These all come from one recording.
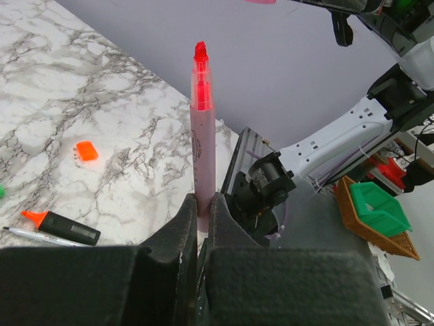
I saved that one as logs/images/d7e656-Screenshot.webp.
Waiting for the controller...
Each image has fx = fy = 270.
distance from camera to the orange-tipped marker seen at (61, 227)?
In camera coordinates, the orange-tipped marker seen at (61, 227) has a depth of 34.7 centimeters.
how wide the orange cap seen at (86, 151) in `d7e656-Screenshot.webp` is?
In reality, the orange cap seen at (86, 151) in `d7e656-Screenshot.webp` is 2.7 centimeters wide.
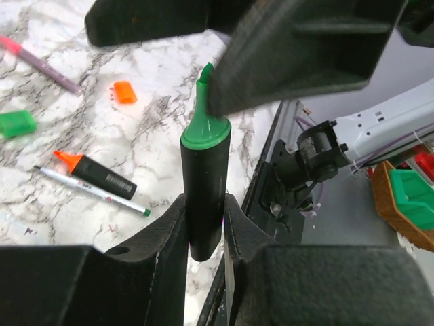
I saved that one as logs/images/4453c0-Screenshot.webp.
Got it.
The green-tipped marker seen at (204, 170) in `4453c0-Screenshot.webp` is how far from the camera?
The green-tipped marker seen at (204, 170) in `4453c0-Screenshot.webp` sits 10.7 centimeters from the camera.
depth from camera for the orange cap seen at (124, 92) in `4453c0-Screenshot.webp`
From the lens, the orange cap seen at (124, 92) in `4453c0-Screenshot.webp` is about 39.3 centimeters away.
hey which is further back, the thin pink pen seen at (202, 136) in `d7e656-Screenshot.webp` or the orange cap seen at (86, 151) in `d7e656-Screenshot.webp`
Out of the thin pink pen seen at (202, 136) in `d7e656-Screenshot.webp` and the orange cap seen at (86, 151) in `d7e656-Screenshot.webp`, the one further from the camera is the orange cap.
